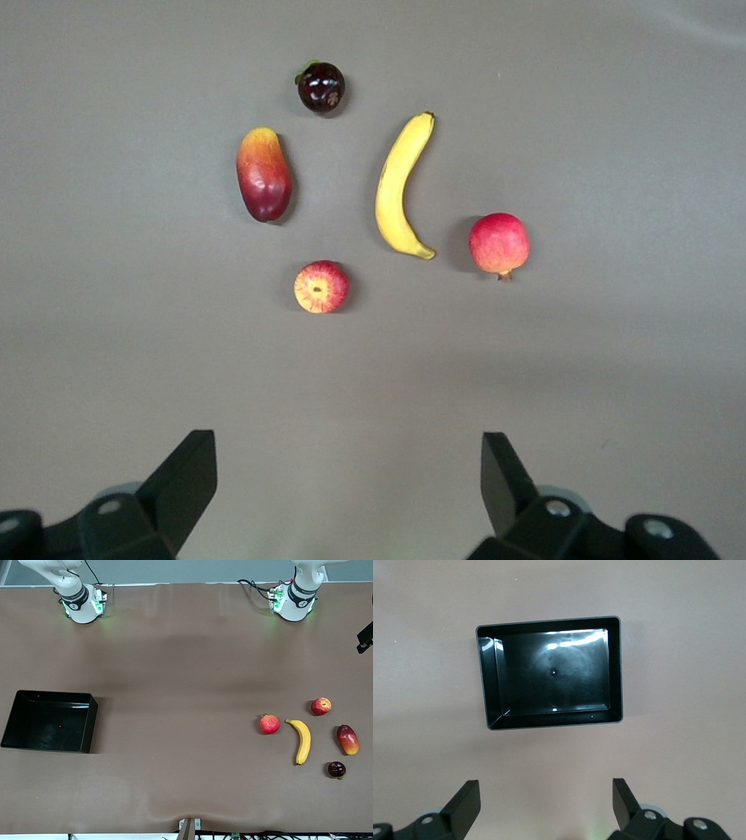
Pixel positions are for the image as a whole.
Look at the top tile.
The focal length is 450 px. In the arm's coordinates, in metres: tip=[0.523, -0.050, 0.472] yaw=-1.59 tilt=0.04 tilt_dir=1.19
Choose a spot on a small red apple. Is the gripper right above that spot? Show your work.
Small red apple: at (321, 287)
Going straight down, the gripper lands at: (382, 303)
Offset right in the picture ≈ -0.076 m
Offset up in the picture ≈ 0.030 m
Picture right, in the arm's axes = (cos(yaw), sin(yaw)) = (cos(-1.59), sin(-1.59)) = (-0.019, -1.000)
Picture up, in the arm's axes = (-sin(yaw), cos(yaw)) = (1.000, -0.019)
Move = offset right × picture right + offset up × picture up = -0.076 × (-0.019, -1.000) + 0.030 × (1.000, -0.019) = (0.031, 0.075) m
Goal = tip + move = (0.523, -0.050) + (0.031, 0.075) = (0.554, 0.025) m
Length of the move = √(0.031² + 0.075²) = 0.081 m
Lined up (within 0.02 m)? 0.081 ≥ 0.02, so no
